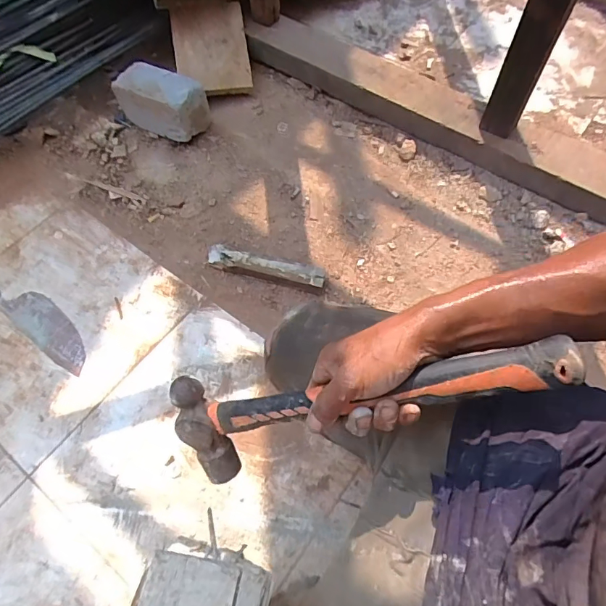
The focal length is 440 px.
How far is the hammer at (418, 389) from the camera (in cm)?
39.7
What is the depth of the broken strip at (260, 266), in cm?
82.7
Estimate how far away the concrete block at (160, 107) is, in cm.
98.5
